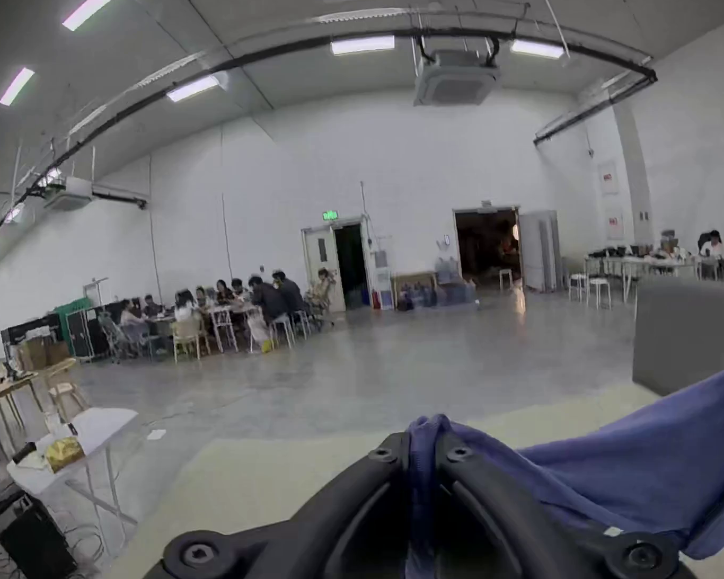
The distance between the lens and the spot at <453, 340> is 12.4 ft.
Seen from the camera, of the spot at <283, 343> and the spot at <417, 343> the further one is the spot at <283, 343>.
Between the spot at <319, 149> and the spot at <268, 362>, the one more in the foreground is the spot at <268, 362>.
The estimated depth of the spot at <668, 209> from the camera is 13.8 ft.
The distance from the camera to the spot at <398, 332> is 15.2 ft.
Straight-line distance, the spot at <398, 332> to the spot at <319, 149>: 15.5 ft.
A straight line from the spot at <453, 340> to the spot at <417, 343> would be 1.6 ft long.
